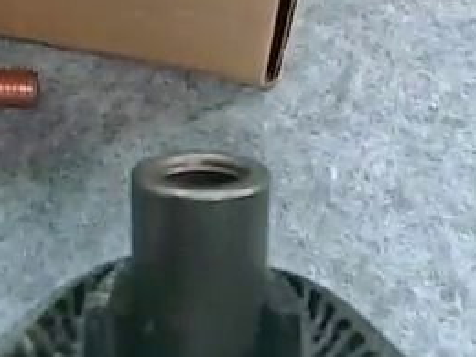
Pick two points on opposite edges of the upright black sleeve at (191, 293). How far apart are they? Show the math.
Real span ≈ 1.8 cm
Endpoints: (132, 293), (264, 293)
Span in the image = 264 − 132 = 132 px
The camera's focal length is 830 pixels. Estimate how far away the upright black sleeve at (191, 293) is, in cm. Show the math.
Depth = focal length × real span / span in the image = 830 × 1.8 / 132 = 11.3 cm
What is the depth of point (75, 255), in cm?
17.8
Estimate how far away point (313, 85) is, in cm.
20.5
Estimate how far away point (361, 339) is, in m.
0.11
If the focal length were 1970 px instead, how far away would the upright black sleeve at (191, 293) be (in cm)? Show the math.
Depth = focal length × real span / span in the image = 1970 × 1.8 / 132 = 26.9 cm
